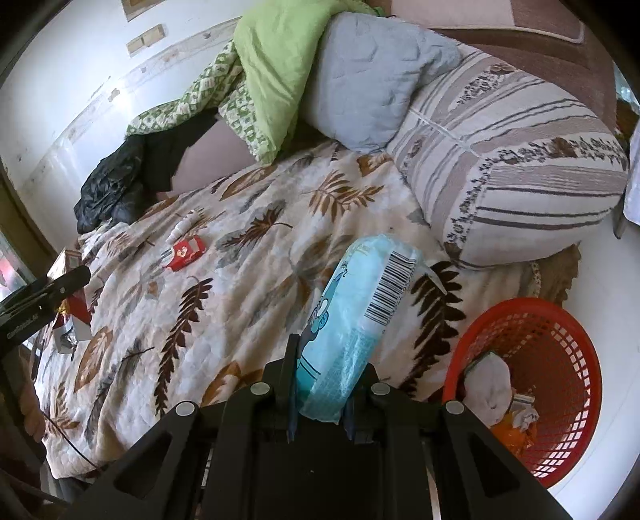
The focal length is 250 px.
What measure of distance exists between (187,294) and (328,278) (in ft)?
0.738

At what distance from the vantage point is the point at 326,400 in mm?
77

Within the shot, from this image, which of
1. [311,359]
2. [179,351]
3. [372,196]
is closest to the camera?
[311,359]

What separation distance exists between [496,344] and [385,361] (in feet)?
0.533

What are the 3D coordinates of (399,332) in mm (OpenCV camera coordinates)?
(88, 60, 244)

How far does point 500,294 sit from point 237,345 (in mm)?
314

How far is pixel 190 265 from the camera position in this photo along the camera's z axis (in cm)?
40.6

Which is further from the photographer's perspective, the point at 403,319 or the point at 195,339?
the point at 195,339

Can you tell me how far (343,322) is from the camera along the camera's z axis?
0.080m

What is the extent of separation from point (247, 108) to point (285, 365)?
2.371 feet

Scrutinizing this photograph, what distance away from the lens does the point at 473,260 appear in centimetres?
22.9

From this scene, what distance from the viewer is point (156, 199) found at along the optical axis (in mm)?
697

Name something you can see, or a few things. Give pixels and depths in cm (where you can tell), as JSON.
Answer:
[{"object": "carton", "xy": [74, 308]}, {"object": "striped pillow", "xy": [516, 168]}, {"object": "red mesh basket", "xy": [560, 327]}, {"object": "light blue tissue packet", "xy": [355, 312], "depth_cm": 7.9}, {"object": "grey pillow", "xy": [371, 83], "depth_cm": 39.9}]

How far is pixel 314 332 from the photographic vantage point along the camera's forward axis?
8.8 centimetres

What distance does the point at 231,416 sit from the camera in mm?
61

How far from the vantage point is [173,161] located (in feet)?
2.151

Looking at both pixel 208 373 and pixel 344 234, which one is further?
pixel 344 234

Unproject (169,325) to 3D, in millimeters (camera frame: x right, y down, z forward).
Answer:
(-212, 73, 307)
